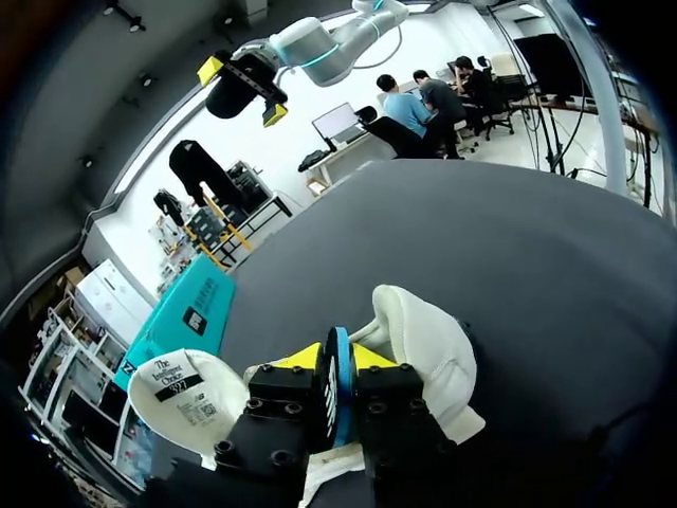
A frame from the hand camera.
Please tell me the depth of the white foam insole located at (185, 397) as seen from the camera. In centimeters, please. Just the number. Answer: 9.8
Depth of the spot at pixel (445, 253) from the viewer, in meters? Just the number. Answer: 0.255
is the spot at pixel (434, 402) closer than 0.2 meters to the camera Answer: Yes
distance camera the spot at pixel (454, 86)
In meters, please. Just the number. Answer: 2.106
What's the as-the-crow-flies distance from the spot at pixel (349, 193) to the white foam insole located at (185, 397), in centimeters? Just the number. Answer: 67.0
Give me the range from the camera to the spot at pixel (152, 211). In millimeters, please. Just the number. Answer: 2486
